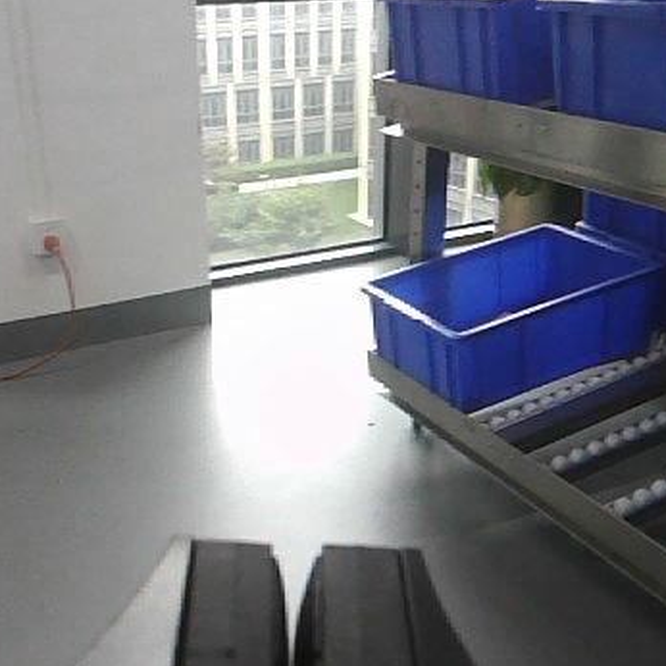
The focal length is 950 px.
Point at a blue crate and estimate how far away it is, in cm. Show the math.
Location: (545, 332)
Edge pixels: (381, 357), (658, 270)
Apparent size = √((658 - 381)² + (357 - 270)²) = 290 px
Physical size ≈ 57.8 cm
Distance from the camera = focal length · physical size / apparent size = 950 · 57.8 / 290 = 189.3 cm
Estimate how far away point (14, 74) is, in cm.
236.9
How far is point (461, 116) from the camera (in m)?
1.630
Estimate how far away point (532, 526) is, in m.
1.784
